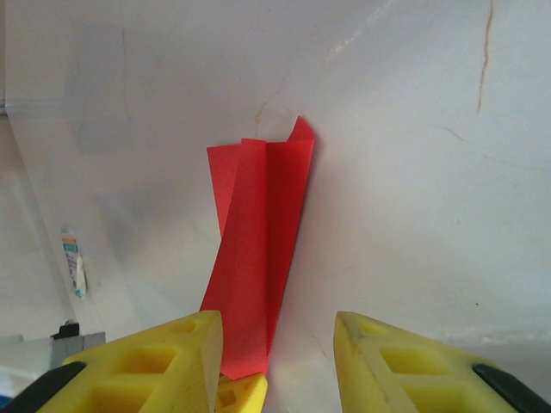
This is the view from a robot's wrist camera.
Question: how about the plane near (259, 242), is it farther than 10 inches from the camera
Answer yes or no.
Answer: No

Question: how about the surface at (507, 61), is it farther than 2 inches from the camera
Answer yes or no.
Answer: Yes

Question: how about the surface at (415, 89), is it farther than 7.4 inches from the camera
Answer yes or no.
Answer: No

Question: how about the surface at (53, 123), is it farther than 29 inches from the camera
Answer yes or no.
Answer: No

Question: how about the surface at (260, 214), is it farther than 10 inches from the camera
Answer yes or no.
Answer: No

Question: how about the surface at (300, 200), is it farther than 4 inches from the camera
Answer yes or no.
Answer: Yes

